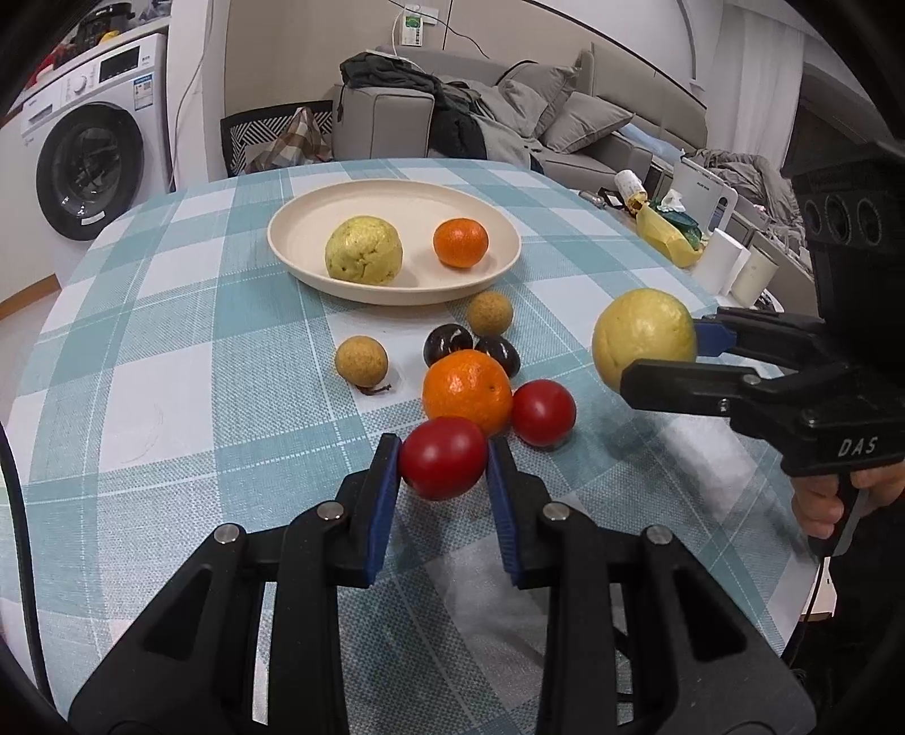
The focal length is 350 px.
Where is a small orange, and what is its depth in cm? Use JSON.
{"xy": [459, 241], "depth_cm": 23.4}
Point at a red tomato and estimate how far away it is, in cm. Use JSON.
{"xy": [442, 465], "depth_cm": 10.5}
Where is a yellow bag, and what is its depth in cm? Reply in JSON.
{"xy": [668, 238], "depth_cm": 55.5}
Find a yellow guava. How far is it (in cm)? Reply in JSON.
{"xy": [363, 250], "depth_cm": 18.4}
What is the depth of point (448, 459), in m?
0.106
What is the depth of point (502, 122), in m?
1.068
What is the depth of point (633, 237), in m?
0.404
